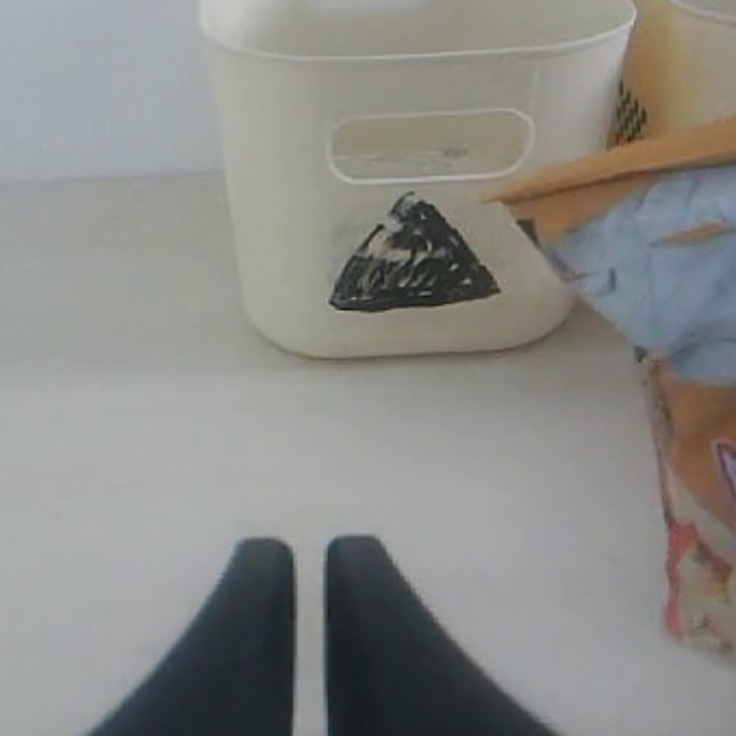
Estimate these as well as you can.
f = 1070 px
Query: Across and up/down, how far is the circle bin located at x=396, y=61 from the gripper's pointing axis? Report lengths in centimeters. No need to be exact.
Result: 3 centimeters to the right, 4 centimeters up
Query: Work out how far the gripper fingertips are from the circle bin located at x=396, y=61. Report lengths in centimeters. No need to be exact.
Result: 31 centimeters
